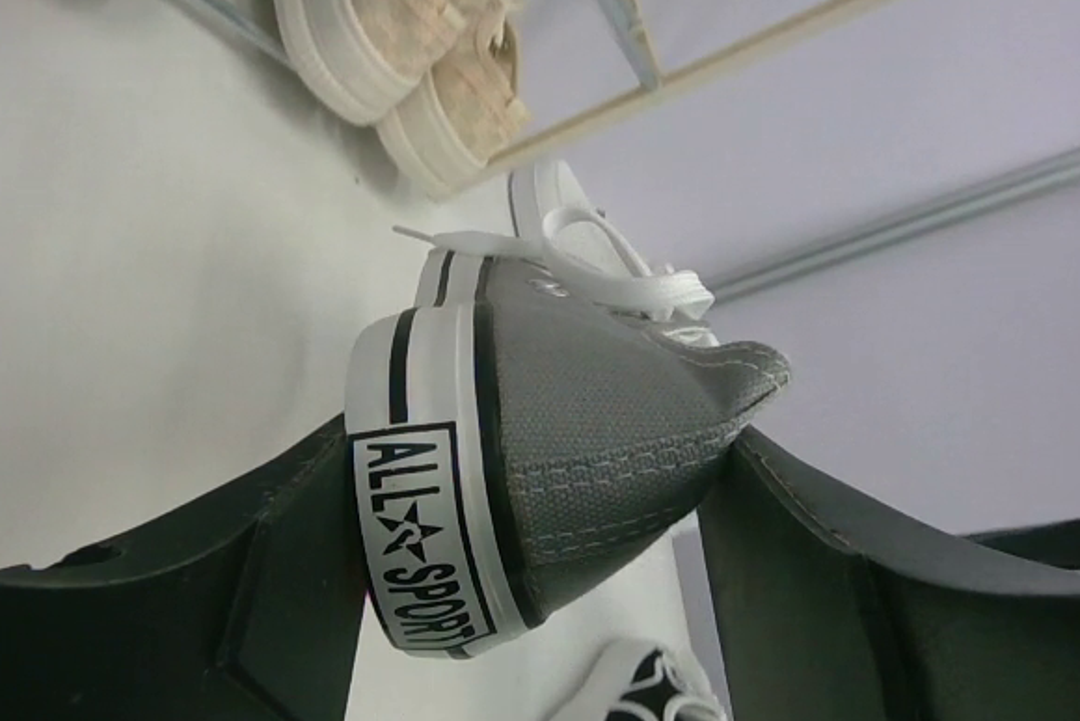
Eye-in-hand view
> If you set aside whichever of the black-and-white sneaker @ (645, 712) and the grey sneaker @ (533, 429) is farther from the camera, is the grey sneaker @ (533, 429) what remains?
Yes
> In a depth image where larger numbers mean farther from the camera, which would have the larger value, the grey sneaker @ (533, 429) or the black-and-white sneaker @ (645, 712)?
The black-and-white sneaker
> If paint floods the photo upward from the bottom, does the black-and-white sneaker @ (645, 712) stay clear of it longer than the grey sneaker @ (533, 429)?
No
